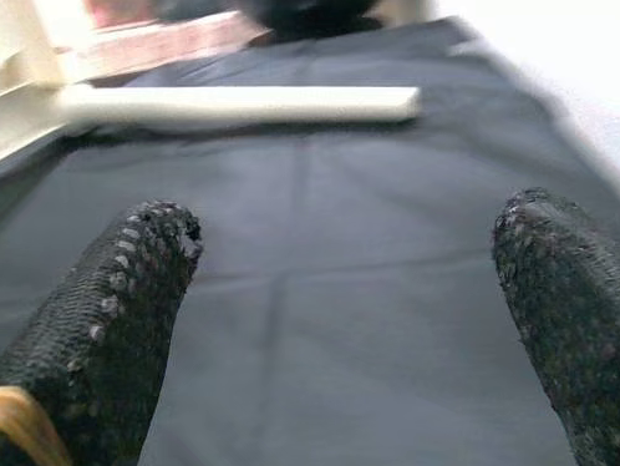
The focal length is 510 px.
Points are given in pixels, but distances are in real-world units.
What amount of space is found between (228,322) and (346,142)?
0.228 metres

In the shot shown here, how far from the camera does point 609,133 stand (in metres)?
0.398

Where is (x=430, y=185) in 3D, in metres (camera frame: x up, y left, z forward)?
(0.034, -0.085, 0.358)

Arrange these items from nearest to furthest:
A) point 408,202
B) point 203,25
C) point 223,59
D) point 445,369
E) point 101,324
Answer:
point 101,324 < point 445,369 < point 408,202 < point 223,59 < point 203,25

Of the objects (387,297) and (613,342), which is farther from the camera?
(387,297)

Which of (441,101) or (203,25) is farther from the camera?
(203,25)

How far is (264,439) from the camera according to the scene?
8.15 inches

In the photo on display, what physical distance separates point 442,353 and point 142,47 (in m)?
1.242

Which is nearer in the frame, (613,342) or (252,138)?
(613,342)

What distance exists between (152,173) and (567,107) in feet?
1.218

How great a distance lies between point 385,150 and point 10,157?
0.376m

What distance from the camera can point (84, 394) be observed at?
0.062 metres

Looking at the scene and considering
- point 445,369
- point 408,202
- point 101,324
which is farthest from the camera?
point 408,202

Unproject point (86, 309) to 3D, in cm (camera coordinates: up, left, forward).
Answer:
(-1.0, 2.8, 6.4)

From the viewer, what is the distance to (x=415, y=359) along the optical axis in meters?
0.230

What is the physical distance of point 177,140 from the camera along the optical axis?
52.2 centimetres

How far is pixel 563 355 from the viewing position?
75mm

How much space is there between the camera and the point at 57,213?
419mm

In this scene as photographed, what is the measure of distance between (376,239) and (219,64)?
54.4 centimetres

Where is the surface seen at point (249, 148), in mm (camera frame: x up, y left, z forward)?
(79, 57, 469)

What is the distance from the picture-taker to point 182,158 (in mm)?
477

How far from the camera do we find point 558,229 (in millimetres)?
80

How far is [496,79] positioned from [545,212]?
0.476m
